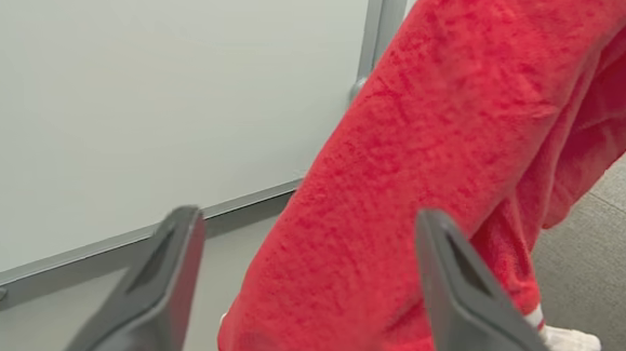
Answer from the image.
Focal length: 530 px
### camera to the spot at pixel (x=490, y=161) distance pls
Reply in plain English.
The distance from the camera to the spot at pixel (x=490, y=161) is 17.3 cm.

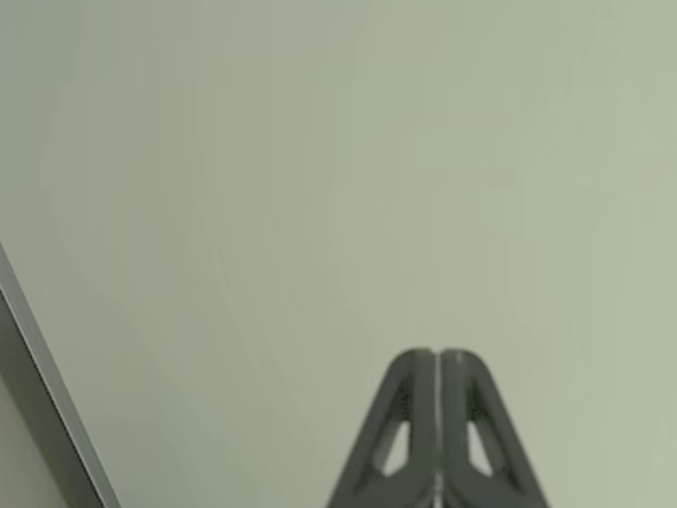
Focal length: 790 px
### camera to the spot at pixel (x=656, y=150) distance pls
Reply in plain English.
The distance from the camera to the spot at pixel (x=656, y=150) is 56.8 cm.

